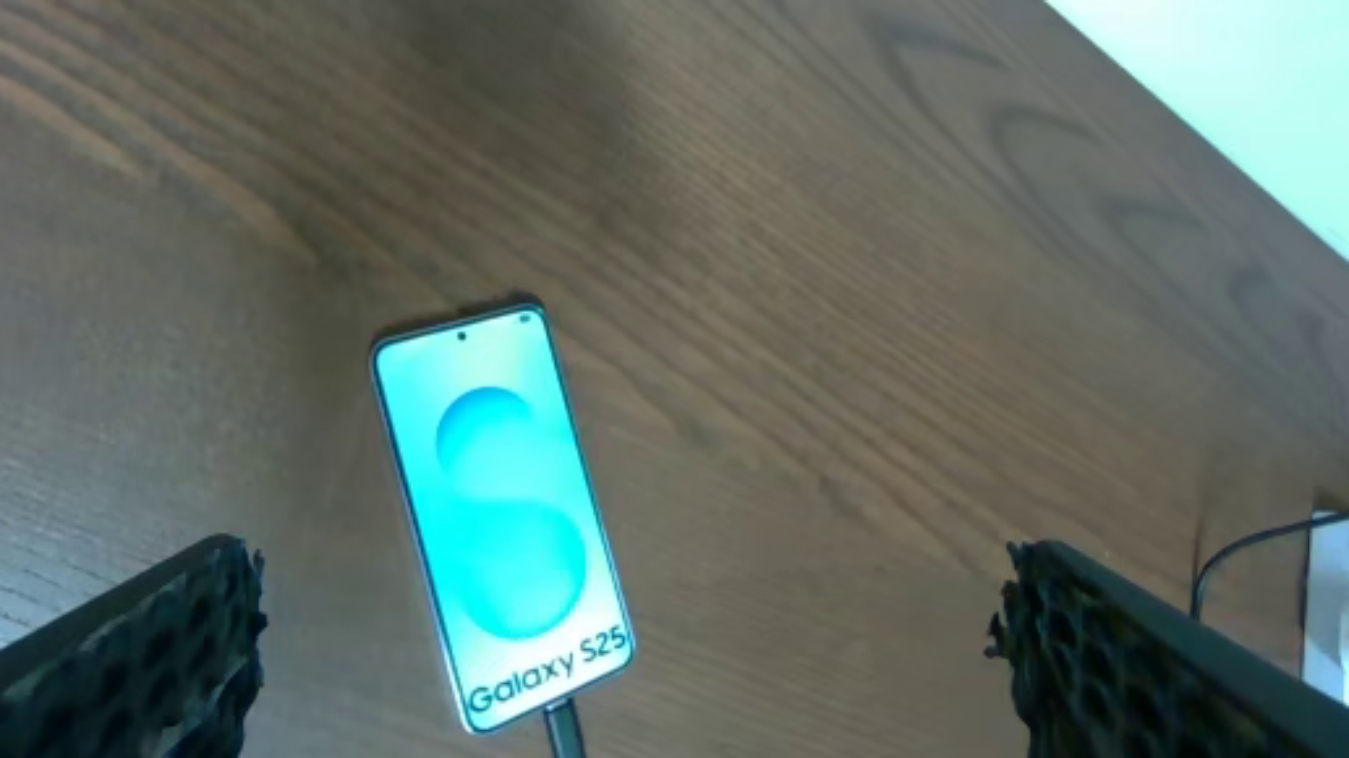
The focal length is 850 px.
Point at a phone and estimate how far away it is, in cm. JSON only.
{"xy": [498, 487], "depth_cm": 31.6}
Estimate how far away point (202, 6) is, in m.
0.304
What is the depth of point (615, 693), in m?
0.333
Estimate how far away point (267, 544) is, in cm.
28.6
